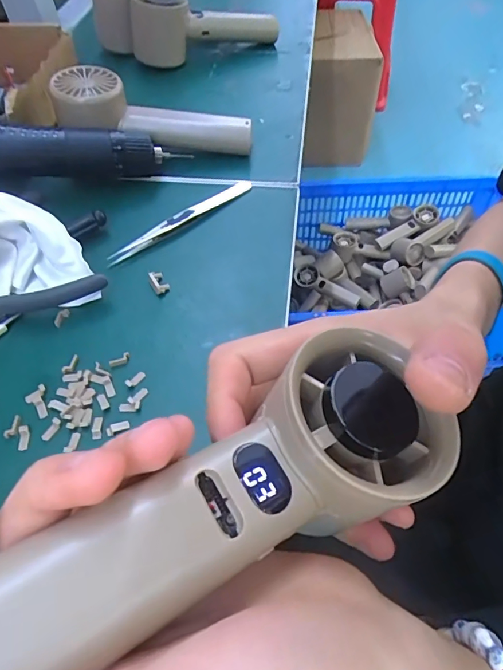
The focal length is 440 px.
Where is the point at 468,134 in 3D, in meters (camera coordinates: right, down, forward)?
(0.798, -0.737, 1.627)

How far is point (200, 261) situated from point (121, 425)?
132 millimetres

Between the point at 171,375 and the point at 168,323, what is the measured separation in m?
0.037

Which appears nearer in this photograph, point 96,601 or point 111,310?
point 96,601

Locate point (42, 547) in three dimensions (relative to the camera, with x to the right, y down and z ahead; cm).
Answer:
(-5.0, 5.1, 10.5)

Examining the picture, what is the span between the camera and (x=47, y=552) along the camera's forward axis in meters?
0.104

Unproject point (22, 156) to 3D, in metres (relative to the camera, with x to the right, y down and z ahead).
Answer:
(-0.166, -0.129, 0.320)

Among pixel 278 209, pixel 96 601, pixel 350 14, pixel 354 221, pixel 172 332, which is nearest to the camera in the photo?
pixel 96 601

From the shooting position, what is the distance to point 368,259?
104.5 centimetres

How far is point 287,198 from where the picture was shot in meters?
0.353

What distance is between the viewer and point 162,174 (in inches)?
14.30

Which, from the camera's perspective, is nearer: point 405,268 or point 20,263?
point 20,263

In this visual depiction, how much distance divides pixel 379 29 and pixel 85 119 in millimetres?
1521

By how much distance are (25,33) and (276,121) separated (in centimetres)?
25.4

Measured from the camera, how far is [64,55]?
1.371 feet

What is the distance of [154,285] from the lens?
0.293 meters

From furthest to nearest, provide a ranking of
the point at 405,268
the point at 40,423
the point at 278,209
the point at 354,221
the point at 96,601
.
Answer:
the point at 354,221 → the point at 405,268 → the point at 278,209 → the point at 40,423 → the point at 96,601

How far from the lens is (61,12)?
58.2 cm

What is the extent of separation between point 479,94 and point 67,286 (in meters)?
1.940

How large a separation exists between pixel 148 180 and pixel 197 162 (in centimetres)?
4.4

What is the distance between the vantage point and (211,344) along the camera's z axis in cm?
27.1

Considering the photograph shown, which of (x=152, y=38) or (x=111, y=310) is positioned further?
(x=152, y=38)

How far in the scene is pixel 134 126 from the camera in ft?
1.184
